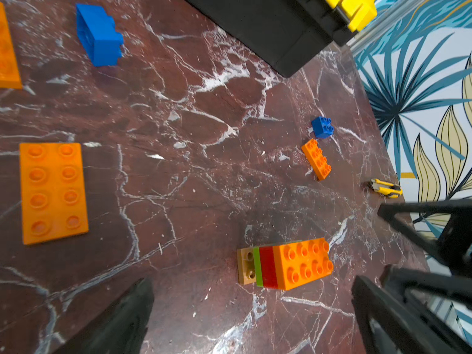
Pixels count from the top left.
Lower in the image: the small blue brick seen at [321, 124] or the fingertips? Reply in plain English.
The fingertips are lower in the image.
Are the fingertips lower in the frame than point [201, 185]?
Yes.
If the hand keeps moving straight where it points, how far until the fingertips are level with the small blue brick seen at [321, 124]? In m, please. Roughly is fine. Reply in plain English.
Projected onto the approach axis, the distance from the fingertips to the small blue brick seen at [321, 124] comes to 0.23 meters.
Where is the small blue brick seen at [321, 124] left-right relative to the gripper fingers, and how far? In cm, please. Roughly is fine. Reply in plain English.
Lining my fingers up with the small blue brick seen at [321, 124] takes a sideways move of 10 centimeters right.
